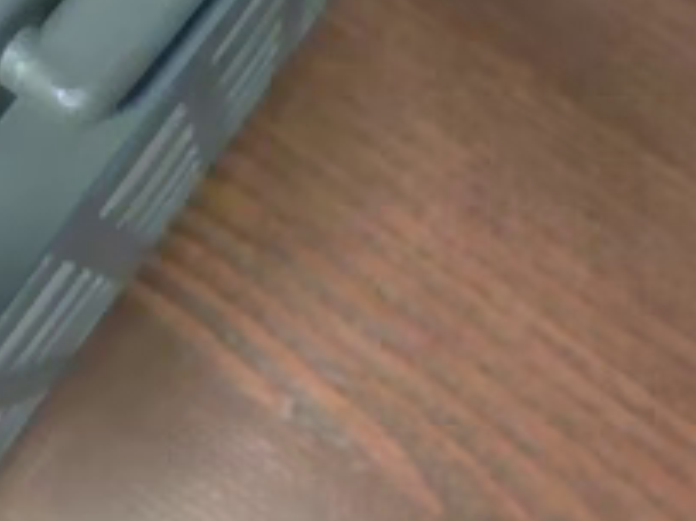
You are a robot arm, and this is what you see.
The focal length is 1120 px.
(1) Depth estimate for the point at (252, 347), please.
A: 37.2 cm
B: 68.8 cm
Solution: A
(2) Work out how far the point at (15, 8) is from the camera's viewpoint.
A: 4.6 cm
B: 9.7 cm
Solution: B
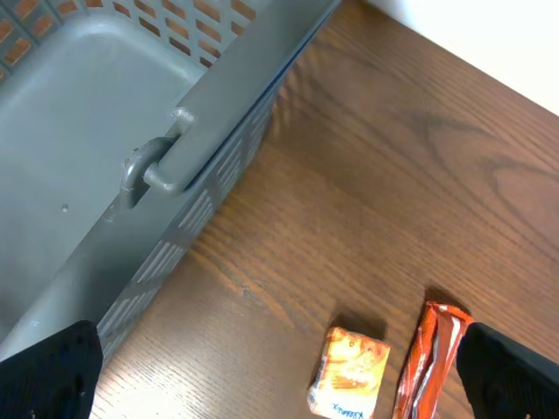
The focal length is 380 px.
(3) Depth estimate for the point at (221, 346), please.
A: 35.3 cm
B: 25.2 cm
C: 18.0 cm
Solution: A
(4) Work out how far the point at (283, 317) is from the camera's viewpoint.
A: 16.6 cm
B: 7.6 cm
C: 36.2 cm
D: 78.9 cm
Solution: C
